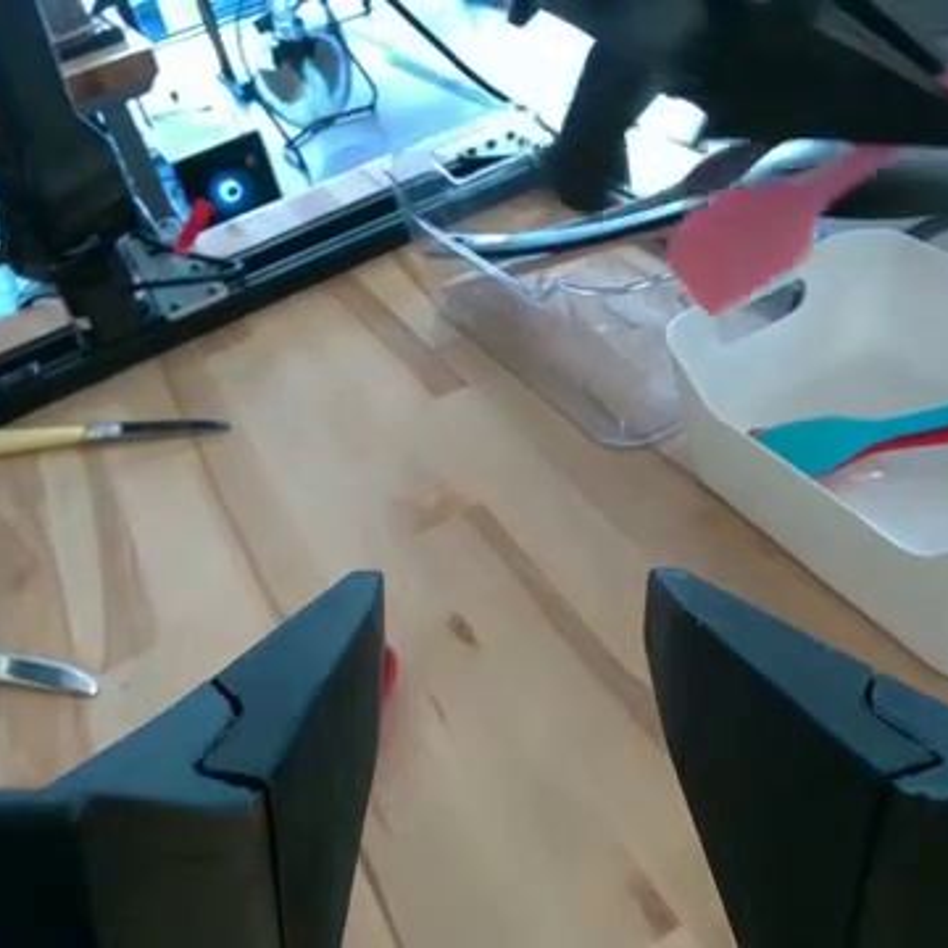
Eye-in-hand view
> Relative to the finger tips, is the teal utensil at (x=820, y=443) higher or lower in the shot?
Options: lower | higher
higher
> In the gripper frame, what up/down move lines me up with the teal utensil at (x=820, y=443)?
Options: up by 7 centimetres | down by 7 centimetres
down by 7 centimetres
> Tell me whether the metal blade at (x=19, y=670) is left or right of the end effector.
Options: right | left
left
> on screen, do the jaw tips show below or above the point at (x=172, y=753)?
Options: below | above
above
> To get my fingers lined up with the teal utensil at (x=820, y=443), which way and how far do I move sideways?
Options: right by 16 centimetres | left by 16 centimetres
right by 16 centimetres
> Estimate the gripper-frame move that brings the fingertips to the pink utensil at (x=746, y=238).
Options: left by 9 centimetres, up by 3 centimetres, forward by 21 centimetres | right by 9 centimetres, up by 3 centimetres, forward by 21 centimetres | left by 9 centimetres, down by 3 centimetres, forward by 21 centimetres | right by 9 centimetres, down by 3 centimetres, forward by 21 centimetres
right by 9 centimetres, up by 3 centimetres, forward by 21 centimetres
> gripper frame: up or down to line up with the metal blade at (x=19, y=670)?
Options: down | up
down
